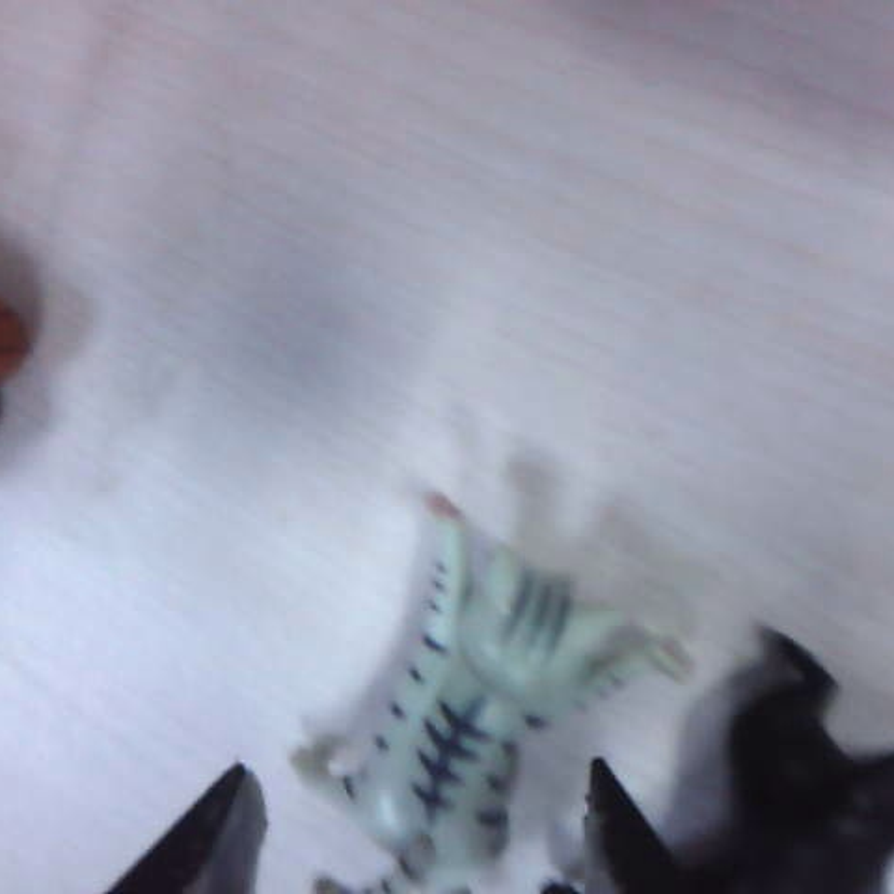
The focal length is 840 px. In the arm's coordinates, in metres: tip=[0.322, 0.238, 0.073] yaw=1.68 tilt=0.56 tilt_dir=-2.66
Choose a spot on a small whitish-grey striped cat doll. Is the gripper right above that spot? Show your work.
Small whitish-grey striped cat doll: at (509, 652)
Where the gripper would land: (500, 682)
Error right in the picture: about 0.001 m
Error up in the picture: about 0.005 m
Picture right, in the arm's axes = (cos(yaw), sin(yaw)) = (cos(1.68), sin(1.68)) = (-0.109, 0.994)
Picture up, in the arm's axes = (-sin(yaw), cos(yaw)) = (-0.994, -0.109)
Move = error right * picture right + error up * picture up = 0.001 * (-0.109, 0.994) + 0.005 * (-0.994, -0.109) = (-0.005, 0.000) m
New position = tip + move = (0.322, 0.238) + (-0.005, 0.000) = (0.317, 0.238) m
Distance to move = sqrt((-0.005)^2 + 0.000^2) = 0.005 m
Lined up (within 0.02 m)? 0.005 < 0.02, so yes
